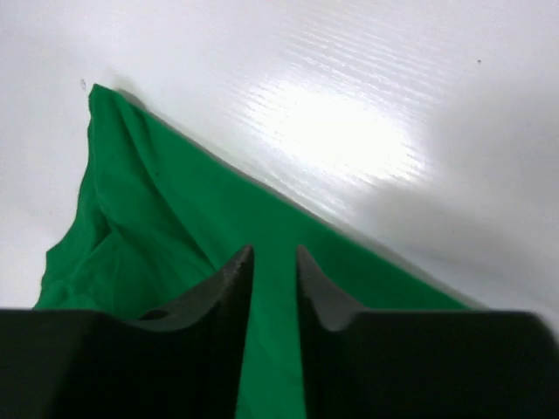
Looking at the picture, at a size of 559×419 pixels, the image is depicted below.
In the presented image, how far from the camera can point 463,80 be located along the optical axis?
0.524ft

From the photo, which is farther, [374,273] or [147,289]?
[147,289]

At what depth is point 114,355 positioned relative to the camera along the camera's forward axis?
4.5 centimetres

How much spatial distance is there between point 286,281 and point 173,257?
3.21 inches

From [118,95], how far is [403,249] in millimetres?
208

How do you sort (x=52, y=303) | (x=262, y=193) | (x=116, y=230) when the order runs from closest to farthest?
(x=262, y=193) → (x=116, y=230) → (x=52, y=303)

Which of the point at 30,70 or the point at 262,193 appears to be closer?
the point at 262,193

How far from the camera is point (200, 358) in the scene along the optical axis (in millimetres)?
79

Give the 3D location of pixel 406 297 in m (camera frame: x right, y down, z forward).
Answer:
(0.063, 0.048, 0.180)

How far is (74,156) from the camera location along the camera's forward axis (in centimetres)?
27.2

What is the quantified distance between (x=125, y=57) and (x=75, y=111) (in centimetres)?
6.6

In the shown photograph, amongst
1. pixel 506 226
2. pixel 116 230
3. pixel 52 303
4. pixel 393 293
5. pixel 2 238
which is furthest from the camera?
pixel 2 238

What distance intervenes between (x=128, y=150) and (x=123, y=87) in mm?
50

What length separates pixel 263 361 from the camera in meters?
0.22

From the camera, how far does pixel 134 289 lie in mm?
254

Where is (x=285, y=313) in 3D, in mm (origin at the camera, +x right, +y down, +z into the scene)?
(-1, 65, 208)

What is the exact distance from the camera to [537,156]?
0.15 meters

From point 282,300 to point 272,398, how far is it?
6.2 cm

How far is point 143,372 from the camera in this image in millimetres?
52

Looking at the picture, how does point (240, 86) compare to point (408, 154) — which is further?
point (240, 86)

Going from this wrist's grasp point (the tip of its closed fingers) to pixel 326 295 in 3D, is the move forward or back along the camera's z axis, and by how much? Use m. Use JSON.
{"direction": "back", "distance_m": 0.056}

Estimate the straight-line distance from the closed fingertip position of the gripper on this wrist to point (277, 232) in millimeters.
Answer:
54

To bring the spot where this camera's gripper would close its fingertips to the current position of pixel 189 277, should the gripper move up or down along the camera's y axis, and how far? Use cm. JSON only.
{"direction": "down", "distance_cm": 2.8}

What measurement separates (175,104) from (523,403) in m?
0.23

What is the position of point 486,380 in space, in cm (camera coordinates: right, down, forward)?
(1.7, 1.5, 3.0)

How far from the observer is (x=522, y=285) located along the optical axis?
0.16 meters

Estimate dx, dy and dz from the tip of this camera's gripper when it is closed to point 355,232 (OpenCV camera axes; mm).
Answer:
(43, -5, 41)
